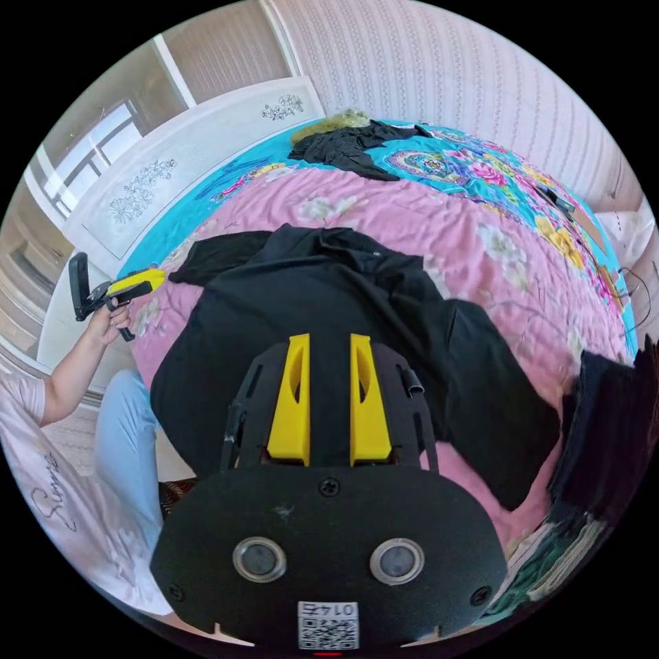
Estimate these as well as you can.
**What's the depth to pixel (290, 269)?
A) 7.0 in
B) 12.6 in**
B

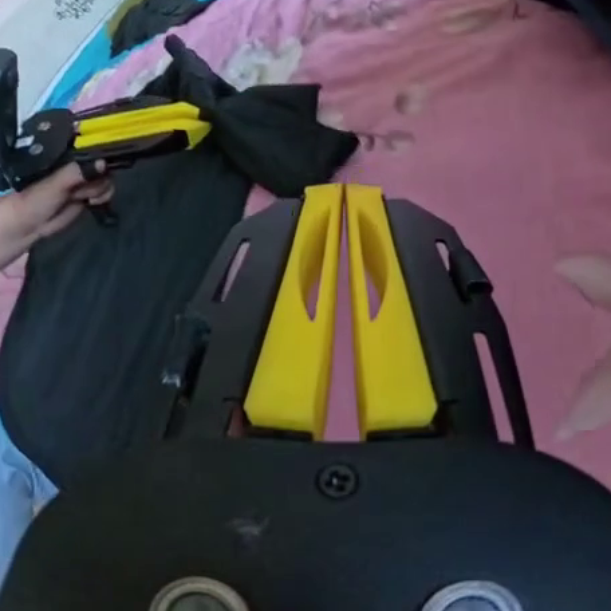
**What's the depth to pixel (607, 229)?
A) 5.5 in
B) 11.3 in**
A

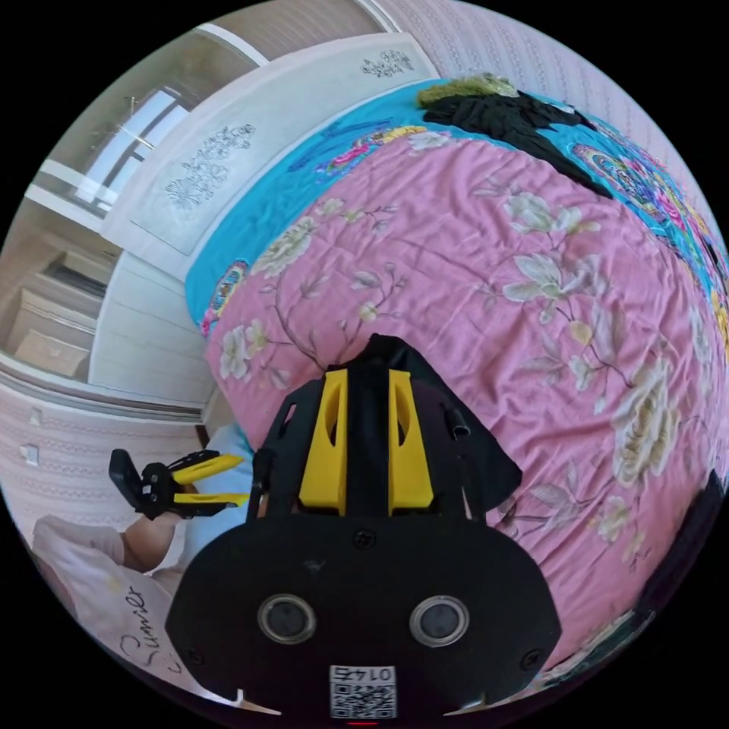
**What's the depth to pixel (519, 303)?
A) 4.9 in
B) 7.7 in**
B

